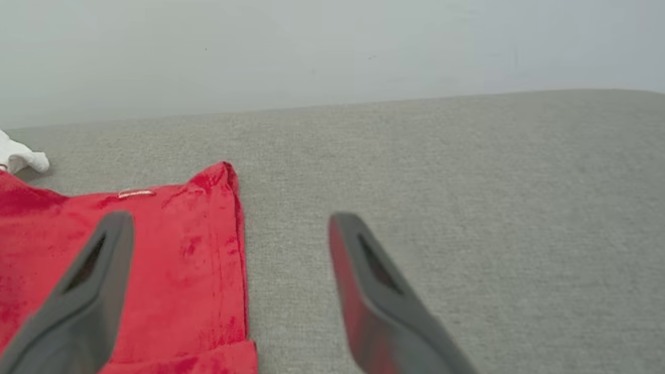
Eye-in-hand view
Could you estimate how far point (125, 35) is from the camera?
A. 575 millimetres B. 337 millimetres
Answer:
A
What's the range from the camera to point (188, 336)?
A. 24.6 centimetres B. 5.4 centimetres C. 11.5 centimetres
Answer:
A
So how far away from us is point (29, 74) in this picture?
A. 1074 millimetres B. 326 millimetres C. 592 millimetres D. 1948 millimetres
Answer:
C
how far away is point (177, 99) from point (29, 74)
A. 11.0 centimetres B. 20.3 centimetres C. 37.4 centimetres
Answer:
B
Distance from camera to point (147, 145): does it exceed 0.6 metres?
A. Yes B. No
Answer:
B
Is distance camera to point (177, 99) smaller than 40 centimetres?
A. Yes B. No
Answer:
B
